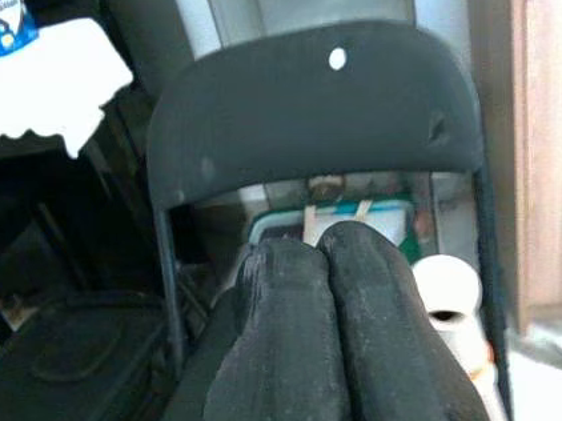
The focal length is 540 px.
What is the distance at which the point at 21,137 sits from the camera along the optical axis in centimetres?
94.6

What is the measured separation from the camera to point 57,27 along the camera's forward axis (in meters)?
1.049

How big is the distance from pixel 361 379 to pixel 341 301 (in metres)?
0.015

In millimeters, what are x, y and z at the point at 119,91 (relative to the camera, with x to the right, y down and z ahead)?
(-322, -236, 1091)

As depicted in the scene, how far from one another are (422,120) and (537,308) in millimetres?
646

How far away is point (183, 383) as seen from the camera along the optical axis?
68.8 centimetres

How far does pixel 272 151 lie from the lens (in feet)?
2.254

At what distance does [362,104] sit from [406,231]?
52.3 cm

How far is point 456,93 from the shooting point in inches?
24.16

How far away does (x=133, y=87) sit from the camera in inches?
45.31

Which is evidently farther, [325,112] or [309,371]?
[325,112]

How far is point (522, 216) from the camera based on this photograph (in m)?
0.959

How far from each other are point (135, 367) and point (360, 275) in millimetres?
993

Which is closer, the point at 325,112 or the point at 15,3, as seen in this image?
the point at 325,112

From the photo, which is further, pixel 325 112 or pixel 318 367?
pixel 325 112

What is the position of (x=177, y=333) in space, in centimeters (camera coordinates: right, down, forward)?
(-14.2, 17.1, 74.3)

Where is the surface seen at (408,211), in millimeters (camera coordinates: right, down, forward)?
(275, 3, 1171)

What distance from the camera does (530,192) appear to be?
934 mm

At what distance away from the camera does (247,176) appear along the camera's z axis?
700 millimetres

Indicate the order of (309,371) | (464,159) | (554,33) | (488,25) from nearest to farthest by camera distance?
(309,371) → (464,159) → (554,33) → (488,25)

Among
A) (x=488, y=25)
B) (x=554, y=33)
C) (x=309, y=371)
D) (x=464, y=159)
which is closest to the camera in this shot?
(x=309, y=371)

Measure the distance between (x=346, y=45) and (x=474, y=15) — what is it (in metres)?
0.596

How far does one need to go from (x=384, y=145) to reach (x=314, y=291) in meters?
0.592
